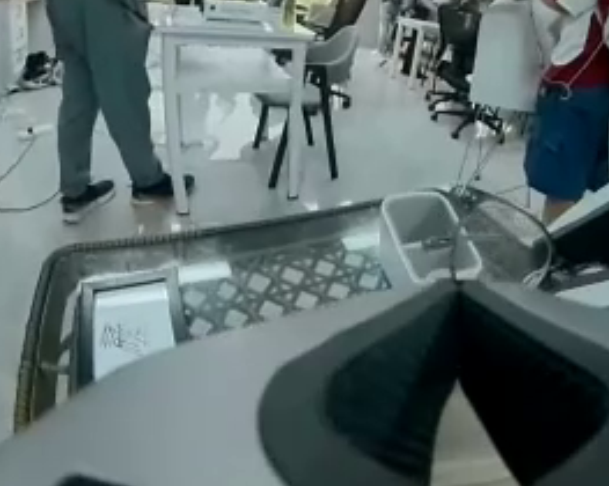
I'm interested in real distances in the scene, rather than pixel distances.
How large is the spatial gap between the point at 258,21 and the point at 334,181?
0.91 meters

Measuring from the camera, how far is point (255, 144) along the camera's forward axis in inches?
83.22

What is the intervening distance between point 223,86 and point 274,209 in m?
0.60

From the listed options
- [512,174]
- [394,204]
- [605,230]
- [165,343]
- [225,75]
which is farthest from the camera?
[512,174]

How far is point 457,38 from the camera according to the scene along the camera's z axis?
7.611 feet

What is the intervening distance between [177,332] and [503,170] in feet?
7.58

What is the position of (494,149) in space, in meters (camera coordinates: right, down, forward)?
(1.398, -0.643, 2.304)

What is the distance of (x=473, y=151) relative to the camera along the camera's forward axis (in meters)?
2.29

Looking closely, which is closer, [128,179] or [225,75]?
[225,75]

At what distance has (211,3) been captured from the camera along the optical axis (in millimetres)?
1229

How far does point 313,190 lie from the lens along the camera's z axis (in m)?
1.84

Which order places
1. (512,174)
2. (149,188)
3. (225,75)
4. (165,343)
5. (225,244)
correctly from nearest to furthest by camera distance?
1. (165,343)
2. (225,244)
3. (225,75)
4. (149,188)
5. (512,174)

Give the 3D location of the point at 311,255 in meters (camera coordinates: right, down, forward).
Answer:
(0.009, 0.017, 0.503)

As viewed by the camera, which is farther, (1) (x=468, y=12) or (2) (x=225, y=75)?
(1) (x=468, y=12)

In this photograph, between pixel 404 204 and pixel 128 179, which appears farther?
pixel 128 179

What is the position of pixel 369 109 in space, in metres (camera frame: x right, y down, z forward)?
(0.498, -1.086, 2.763)

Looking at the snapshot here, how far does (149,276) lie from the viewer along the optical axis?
0.44 meters

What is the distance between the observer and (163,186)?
1.64m

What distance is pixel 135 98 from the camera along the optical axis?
1.28 meters

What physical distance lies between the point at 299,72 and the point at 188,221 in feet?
2.56

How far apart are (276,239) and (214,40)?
99.0cm

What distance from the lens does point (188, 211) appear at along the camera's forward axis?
1.62 meters

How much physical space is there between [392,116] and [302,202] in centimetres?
143.7
